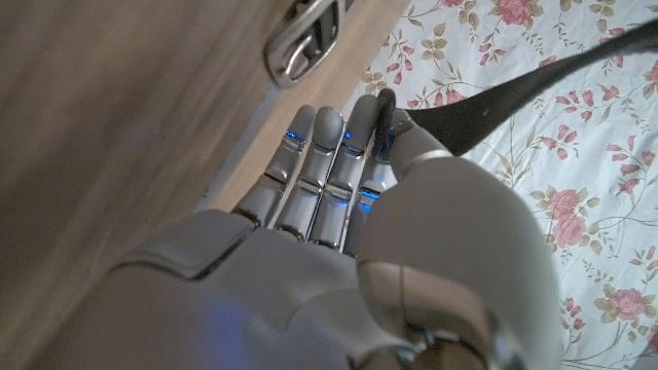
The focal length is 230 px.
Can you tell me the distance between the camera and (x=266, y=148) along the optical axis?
0.233 m

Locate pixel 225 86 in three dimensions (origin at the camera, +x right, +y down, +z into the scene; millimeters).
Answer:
(-63, -57, 133)

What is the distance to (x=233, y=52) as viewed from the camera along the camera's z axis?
0.403 ft

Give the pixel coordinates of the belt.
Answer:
(514, 94)

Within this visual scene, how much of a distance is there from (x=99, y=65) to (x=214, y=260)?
0.074m

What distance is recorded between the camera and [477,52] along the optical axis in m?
0.437

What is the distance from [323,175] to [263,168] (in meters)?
0.153

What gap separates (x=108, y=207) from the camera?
11.0cm

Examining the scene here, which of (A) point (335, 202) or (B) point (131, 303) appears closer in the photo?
(B) point (131, 303)

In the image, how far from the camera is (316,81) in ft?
0.813

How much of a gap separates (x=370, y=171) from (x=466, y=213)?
75 mm

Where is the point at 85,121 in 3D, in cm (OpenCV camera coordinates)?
(-8.9, -2.4, 8.2)

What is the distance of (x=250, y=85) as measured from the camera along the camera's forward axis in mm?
152

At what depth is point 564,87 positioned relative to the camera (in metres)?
0.427

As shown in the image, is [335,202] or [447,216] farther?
[335,202]

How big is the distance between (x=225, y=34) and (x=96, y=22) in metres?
0.053

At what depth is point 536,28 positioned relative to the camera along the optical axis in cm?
42.9

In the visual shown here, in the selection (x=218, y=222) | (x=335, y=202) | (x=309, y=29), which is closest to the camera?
(x=218, y=222)
